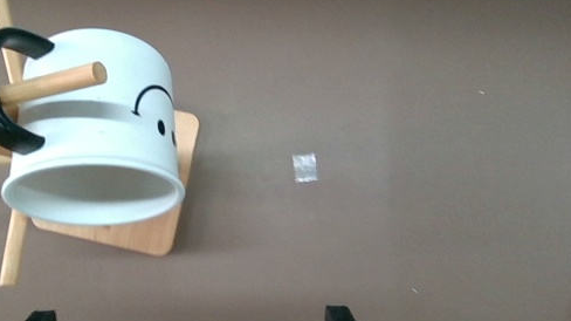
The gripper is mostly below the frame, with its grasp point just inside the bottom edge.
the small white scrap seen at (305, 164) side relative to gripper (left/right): right
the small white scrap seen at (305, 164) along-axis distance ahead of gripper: 34.4 centimeters
